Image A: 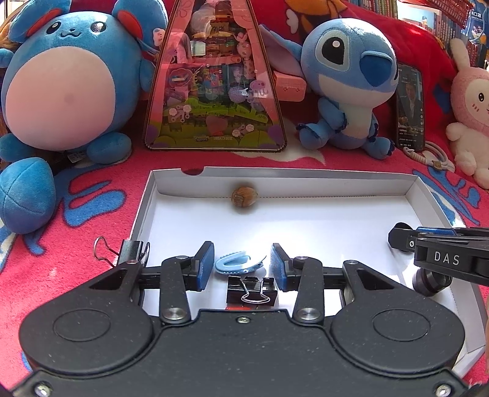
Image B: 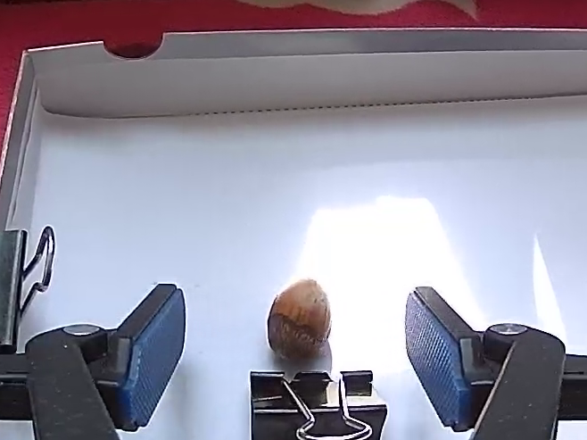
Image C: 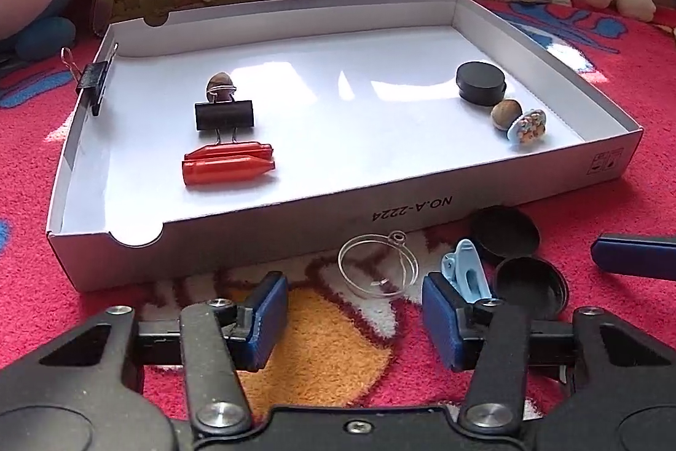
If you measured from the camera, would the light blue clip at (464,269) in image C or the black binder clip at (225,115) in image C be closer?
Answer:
The light blue clip.
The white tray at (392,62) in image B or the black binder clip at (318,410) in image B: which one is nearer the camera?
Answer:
The black binder clip.
